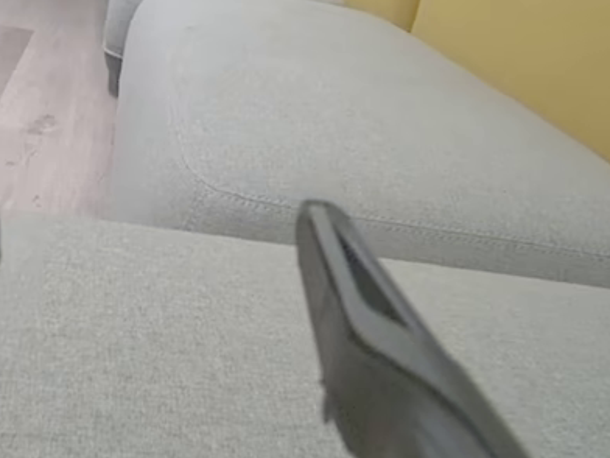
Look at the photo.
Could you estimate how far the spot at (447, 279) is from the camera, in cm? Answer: It's 50.5 centimeters away.
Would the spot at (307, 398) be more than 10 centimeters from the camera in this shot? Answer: yes
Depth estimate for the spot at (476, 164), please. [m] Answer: It's 0.792 meters away.
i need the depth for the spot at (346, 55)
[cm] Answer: Approximately 109.4 centimeters.
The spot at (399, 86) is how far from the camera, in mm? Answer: About 978 millimeters.
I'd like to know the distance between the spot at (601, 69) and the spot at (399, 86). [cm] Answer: They're about 31.5 centimeters apart.
